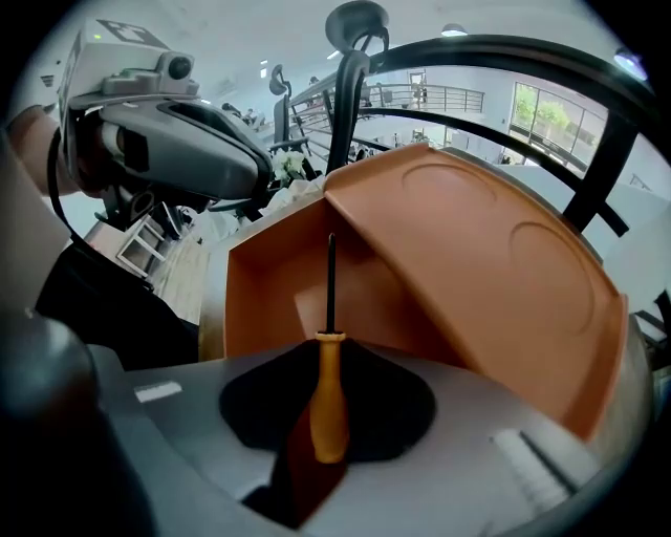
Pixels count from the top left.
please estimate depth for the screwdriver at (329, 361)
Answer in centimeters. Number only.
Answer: 9.7
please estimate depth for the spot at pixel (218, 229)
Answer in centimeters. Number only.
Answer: 202.0
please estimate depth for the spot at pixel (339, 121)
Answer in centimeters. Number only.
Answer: 29.6
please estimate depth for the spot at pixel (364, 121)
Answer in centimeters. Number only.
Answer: 349.4
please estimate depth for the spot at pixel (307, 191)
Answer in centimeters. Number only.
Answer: 84.3
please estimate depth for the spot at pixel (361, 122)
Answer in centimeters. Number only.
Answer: 349.2
